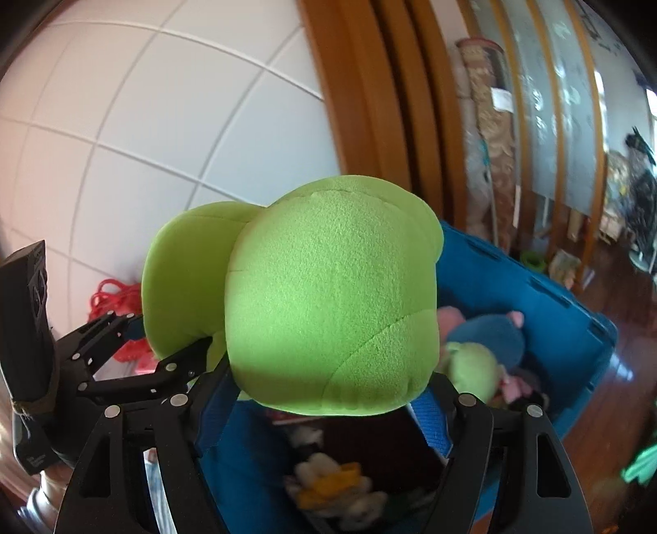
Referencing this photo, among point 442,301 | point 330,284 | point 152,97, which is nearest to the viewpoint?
point 330,284

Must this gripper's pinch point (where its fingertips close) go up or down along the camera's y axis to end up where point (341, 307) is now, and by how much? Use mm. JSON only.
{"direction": "up", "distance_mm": 28}

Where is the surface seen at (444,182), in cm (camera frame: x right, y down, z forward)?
(43.0, -34.5, 77.7)

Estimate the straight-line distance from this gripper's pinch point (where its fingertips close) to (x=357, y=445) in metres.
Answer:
0.169

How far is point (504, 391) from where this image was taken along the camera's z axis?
0.198m

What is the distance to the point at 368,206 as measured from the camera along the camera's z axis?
8.4cm

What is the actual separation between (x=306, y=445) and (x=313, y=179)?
28.54 inches

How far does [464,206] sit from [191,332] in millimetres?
986

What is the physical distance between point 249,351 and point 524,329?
31.2cm

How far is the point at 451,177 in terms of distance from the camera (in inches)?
29.74

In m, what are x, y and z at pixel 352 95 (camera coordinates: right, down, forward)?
(0.080, -0.517, 0.569)

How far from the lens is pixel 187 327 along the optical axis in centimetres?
12.3

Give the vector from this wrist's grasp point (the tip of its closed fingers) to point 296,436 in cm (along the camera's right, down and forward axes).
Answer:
(-3.4, 15.8, 14.4)

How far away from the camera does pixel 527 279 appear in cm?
22.2

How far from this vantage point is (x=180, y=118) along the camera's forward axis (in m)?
0.535

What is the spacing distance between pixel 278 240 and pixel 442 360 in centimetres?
21.1

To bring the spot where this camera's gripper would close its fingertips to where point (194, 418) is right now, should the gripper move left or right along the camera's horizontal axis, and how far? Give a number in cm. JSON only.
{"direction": "left", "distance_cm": 4.2}

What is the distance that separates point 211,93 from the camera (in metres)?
0.530

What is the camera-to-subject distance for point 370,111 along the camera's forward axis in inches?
23.68

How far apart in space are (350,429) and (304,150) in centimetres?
73.7

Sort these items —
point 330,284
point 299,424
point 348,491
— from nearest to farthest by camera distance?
point 330,284
point 348,491
point 299,424

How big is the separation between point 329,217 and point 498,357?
25.4 cm

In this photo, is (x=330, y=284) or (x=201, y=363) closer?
(x=330, y=284)

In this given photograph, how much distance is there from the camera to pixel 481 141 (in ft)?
2.377

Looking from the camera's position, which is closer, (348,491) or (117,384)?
(117,384)

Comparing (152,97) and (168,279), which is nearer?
(168,279)

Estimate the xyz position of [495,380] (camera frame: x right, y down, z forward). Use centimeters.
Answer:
(16.3, 9.5, 18.5)
